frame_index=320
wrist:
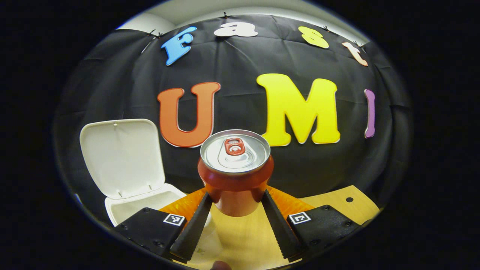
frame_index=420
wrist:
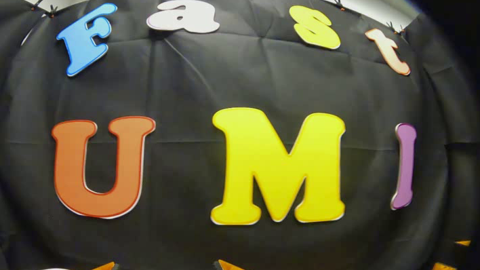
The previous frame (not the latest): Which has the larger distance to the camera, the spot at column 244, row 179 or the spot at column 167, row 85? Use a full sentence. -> Of the spot at column 244, row 179 and the spot at column 167, row 85, the one with the larger depth is the spot at column 167, row 85.
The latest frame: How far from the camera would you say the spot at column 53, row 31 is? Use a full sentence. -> The photo places the spot at column 53, row 31 at a depth of 51.7 centimetres.
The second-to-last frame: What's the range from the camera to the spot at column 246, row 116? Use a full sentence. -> The photo places the spot at column 246, row 116 at a depth of 42.6 centimetres.
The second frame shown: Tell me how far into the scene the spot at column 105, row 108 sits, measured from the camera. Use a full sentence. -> The depth of the spot at column 105, row 108 is 48.5 centimetres.
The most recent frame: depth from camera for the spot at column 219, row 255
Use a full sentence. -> The estimated depth of the spot at column 219, row 255 from the camera is 43.2 centimetres.
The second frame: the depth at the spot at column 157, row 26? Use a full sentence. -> The range from the camera to the spot at column 157, row 26 is 57.5 centimetres.
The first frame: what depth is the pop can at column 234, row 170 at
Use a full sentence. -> Relative to the camera, the pop can at column 234, row 170 sits at a depth of 7.9 centimetres.
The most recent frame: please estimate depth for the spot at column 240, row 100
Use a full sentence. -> The spot at column 240, row 100 appears at a camera distance of 53.9 centimetres.
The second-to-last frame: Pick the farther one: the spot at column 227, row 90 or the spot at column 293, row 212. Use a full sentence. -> Of the spot at column 227, row 90 and the spot at column 293, row 212, the one with the larger depth is the spot at column 227, row 90.
